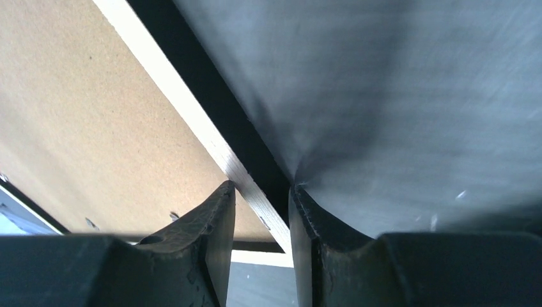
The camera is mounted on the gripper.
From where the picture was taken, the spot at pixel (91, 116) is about 18 cm away.
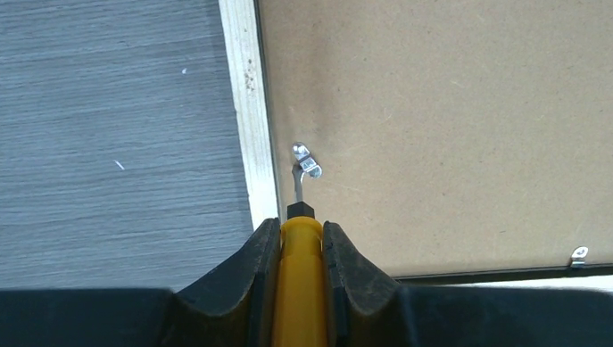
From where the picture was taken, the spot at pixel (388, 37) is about 18 cm away.
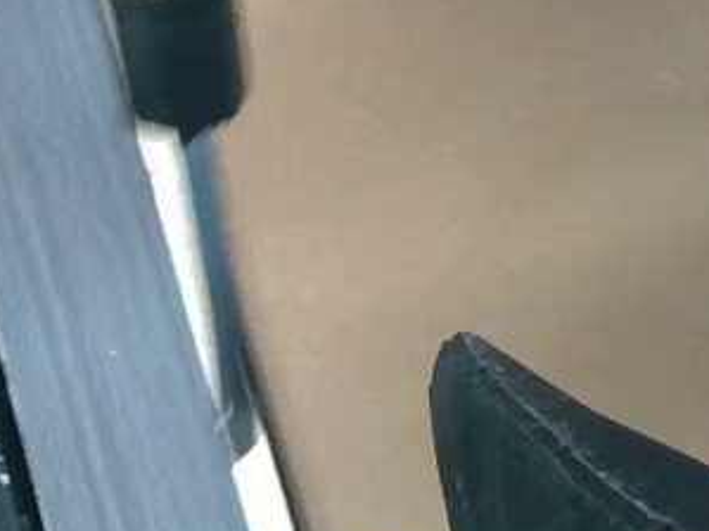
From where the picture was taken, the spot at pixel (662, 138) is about 31 cm away.
